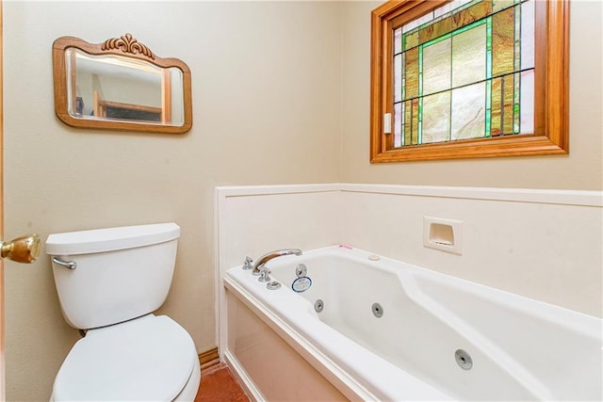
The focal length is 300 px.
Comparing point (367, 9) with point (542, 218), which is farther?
point (367, 9)

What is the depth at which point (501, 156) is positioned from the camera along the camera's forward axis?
1.21 m

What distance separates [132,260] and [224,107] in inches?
32.6

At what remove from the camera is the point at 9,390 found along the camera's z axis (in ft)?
3.69

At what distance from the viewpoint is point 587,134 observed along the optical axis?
1016 mm

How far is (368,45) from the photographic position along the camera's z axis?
1742mm

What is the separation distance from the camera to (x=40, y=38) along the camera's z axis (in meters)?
1.11

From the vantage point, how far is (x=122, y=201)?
1277 millimetres

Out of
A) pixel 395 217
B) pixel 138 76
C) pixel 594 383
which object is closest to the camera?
pixel 594 383

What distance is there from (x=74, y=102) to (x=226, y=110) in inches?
24.3

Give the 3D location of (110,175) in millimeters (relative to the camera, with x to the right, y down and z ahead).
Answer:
(-797, -106, 1252)

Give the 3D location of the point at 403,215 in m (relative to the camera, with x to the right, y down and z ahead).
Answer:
(0.53, 0.07, 1.57)

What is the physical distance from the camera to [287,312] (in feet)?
3.49

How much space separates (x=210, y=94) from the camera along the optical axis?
1468mm

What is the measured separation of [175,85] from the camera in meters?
1.37

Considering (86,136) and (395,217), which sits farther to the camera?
(395,217)

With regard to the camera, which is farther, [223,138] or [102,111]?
[223,138]

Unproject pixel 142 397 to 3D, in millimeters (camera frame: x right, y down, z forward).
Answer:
(-413, 512, 780)

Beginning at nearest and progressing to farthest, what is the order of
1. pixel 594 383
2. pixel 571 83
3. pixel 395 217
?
pixel 594 383 → pixel 571 83 → pixel 395 217

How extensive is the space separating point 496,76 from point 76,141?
5.70ft

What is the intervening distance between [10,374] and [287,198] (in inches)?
53.3

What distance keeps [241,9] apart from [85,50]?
0.76 metres

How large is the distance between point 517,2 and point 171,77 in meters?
1.48
